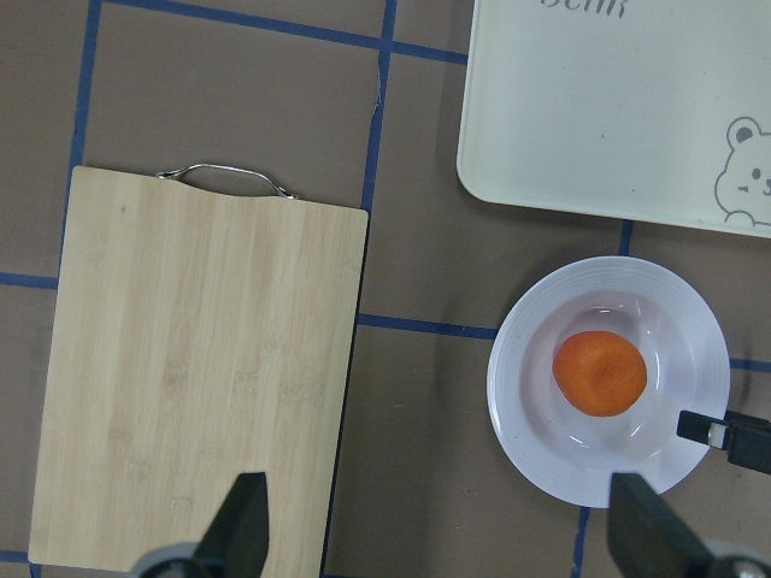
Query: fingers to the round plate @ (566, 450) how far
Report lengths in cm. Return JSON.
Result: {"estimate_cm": 38}
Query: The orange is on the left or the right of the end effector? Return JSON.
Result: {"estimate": "right"}
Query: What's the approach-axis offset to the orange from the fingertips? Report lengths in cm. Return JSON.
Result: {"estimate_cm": 29}
